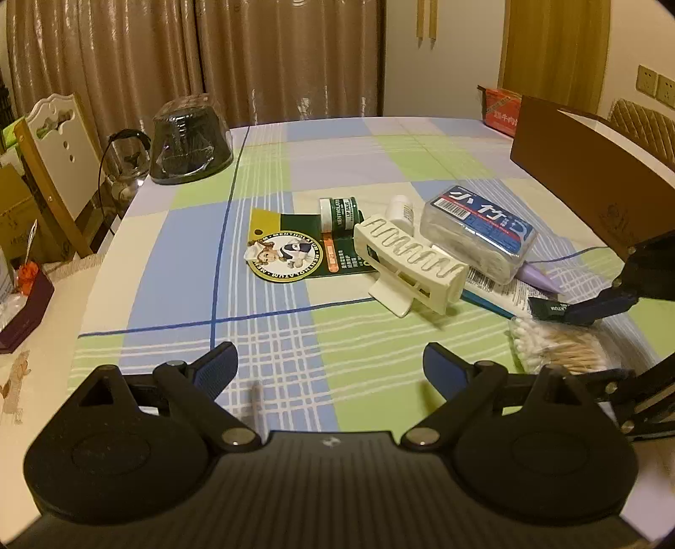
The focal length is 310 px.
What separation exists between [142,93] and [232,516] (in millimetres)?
1501

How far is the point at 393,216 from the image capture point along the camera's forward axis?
0.27 m

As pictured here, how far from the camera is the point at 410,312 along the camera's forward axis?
0.22 meters

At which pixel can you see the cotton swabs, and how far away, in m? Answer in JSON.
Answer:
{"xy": [561, 351], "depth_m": 0.159}

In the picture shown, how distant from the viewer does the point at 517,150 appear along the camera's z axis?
416 millimetres

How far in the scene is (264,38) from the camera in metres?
1.06

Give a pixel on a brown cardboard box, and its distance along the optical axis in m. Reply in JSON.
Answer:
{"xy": [582, 169], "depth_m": 0.292}

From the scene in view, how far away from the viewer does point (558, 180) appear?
13.48 inches

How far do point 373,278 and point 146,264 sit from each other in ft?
0.67

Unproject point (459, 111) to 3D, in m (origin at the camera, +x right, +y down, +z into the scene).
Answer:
(0.380, -0.466, 0.790)

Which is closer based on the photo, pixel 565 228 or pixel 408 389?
pixel 408 389

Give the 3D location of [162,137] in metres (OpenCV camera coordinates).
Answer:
(-0.218, -0.170, 0.339)

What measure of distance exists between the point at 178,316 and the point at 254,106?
4.271 feet

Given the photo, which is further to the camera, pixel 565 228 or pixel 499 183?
pixel 499 183

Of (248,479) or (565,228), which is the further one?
(565,228)

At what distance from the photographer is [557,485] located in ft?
0.12

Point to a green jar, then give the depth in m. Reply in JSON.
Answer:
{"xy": [340, 213], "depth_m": 0.267}

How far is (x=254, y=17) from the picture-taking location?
97.4 cm

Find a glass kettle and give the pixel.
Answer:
(127, 161)

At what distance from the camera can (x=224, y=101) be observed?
1.19m

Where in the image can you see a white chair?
(55, 161)

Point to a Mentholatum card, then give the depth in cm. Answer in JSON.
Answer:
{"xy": [287, 254], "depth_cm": 26.1}

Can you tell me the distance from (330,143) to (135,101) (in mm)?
1161
